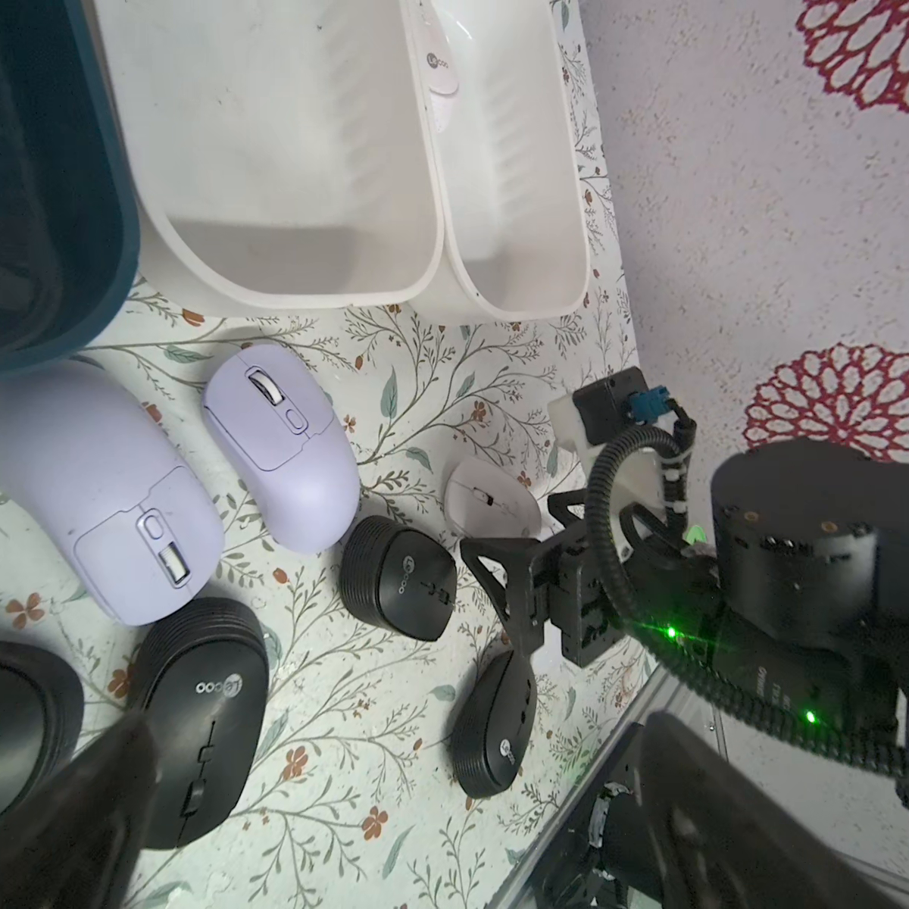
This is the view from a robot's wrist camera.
Which direction, left or right, in the image should the black mouse at (488, 733) be carried to place it onto the white mouse at (73, 449)?
=> left
Making a collage where they overlap and the real depth order is kept, which of the black mouse at (488, 733) or the black mice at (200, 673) goes behind?
=> the black mouse
Imagine looking back at the camera from the far side of the scene. Would the black mouse at (488, 733) be on your left or right compared to the black mice?
=> left
In the camera's view, which direction should the gripper travel to get farther from the black mice, right or left?
=> right
With pixel x increasing to the right, is the white mouse at (73, 449)'s x-coordinate minus the image centre's x positive or negative?
=> negative
